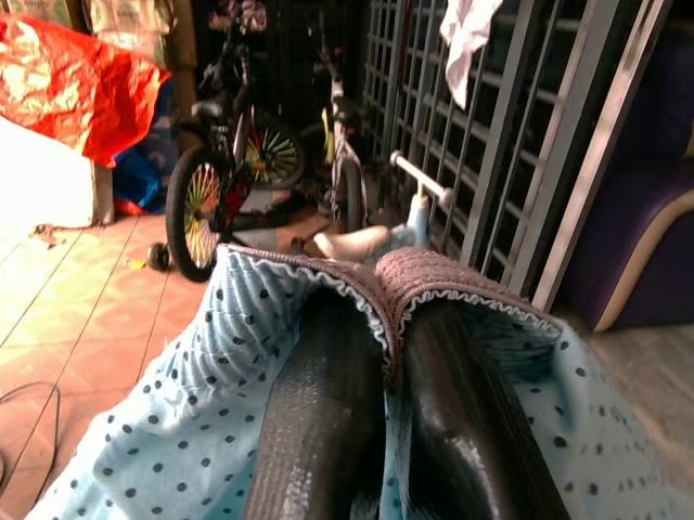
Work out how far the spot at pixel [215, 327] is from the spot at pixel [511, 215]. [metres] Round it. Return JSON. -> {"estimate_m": 1.10}
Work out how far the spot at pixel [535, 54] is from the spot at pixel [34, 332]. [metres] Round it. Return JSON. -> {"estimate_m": 1.45}
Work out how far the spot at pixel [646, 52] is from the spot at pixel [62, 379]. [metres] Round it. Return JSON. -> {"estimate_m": 1.47}
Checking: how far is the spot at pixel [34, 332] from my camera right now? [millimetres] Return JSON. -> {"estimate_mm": 1201}
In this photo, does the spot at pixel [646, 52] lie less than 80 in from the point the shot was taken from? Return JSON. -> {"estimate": true}
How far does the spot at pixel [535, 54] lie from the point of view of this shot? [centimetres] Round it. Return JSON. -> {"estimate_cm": 98}
